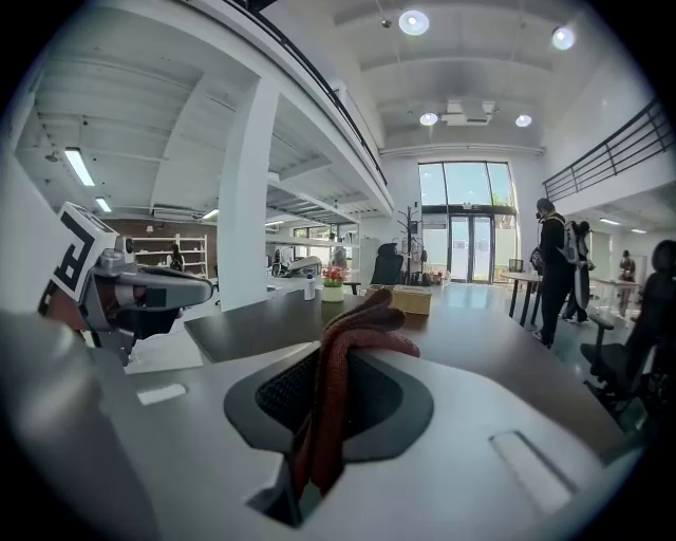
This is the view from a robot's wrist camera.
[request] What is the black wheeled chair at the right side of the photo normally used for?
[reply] Sitting at a desk
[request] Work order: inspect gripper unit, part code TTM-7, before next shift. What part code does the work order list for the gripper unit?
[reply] TTM-7
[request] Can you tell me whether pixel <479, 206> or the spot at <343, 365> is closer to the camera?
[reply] The spot at <343, 365>
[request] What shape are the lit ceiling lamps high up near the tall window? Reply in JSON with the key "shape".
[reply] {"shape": "round"}
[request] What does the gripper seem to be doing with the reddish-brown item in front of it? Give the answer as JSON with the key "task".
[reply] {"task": "holding the reddish-brown item over a table"}
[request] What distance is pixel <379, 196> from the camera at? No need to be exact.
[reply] 3.9m
